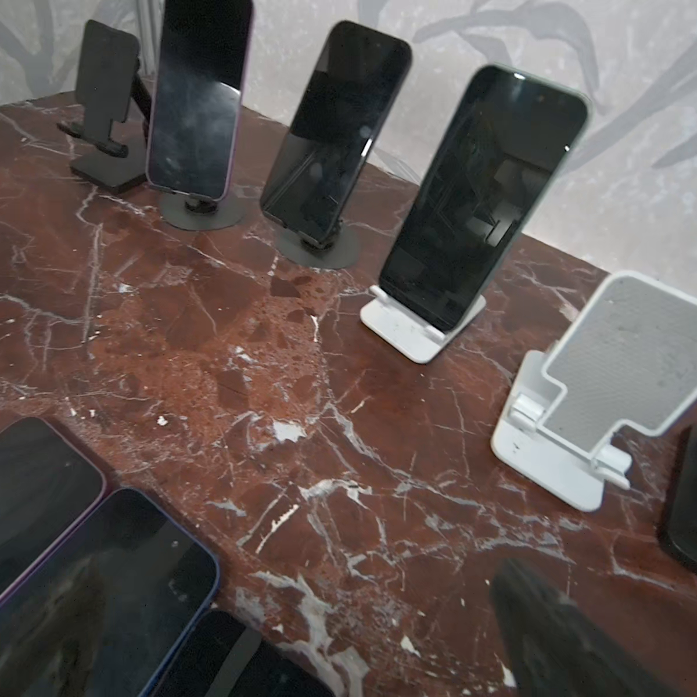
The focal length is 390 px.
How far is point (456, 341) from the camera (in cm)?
32.0
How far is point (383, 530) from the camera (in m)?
0.218
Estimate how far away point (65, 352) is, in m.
0.268
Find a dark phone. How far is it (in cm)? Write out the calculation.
Pixel: (518, 119)
Edges: (432, 164), (524, 222)
Apparent size = √((524 - 432)² + (222 - 164)²) = 109 px
Actual size ≈ 6.8 cm
Depth = focal length × actual size / apparent size = 390 × 6.8 / 109 = 24.3 cm
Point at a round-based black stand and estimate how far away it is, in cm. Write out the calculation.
Pixel: (189, 214)
Edges: (160, 211), (244, 212)
Apparent size = √((244 - 160)² + (212 - 211)²) = 84 px
Actual size ≈ 8.2 cm
Depth = focal length × actual size / apparent size = 390 × 8.2 / 84 = 38.1 cm
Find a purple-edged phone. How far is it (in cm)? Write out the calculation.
Pixel: (205, 32)
Edges: (155, 91), (240, 101)
Apparent size = √((240 - 155)² + (101 - 91)²) = 86 px
Actual size ≈ 7.0 cm
Depth = focal length × actual size / apparent size = 390 × 7.0 / 86 = 31.7 cm
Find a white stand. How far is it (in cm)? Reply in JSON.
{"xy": [395, 323], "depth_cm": 31.3}
